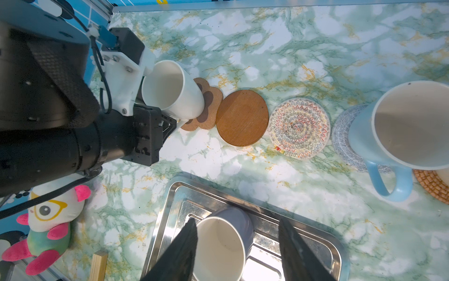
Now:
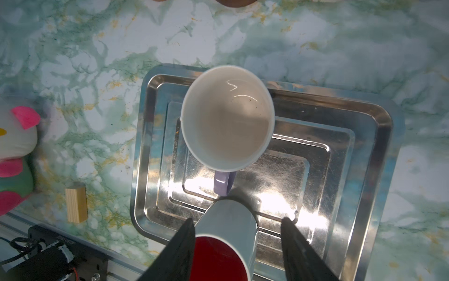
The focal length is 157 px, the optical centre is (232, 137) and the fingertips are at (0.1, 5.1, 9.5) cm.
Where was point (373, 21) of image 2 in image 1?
[327, 177]
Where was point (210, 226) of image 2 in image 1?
out of view
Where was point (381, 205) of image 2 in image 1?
out of view
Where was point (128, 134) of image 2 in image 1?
[149, 217]
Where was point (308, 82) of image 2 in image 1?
[282, 209]
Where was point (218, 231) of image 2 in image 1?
out of view
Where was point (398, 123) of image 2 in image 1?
[345, 261]
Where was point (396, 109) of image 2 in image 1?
[343, 248]
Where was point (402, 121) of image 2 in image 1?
[348, 259]
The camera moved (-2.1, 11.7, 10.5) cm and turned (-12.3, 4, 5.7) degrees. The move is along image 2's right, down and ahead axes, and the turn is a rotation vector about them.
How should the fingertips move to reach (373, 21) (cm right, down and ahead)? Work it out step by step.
Match in image 1: (327, 177)
Lens distortion: small, but non-square pixels can throw off triangulation
Depth: about 18.7 cm
Right of the camera: about 16.8 cm
Down from the camera: about -13.0 cm
From the fingertips = (right, down, depth) - fingertips = (16.8, -13.0, 18.7) - (0.1, 5.1, 9.5) = (16.7, -18.1, 9.2) cm
Is that point where the fingertips would close? no
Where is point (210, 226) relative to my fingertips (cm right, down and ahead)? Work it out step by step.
Match in image 1: out of view, so can't triangulate
Depth: about 16.5 cm
Right of the camera: about -2.3 cm
Down from the camera: about 8.7 cm
From the fingertips = (right, down, depth) - fingertips = (-2.3, 8.7, 16.5) - (0.1, 5.1, 9.5) = (-2.4, 3.6, 7.0) cm
Is that point where the fingertips would close? no
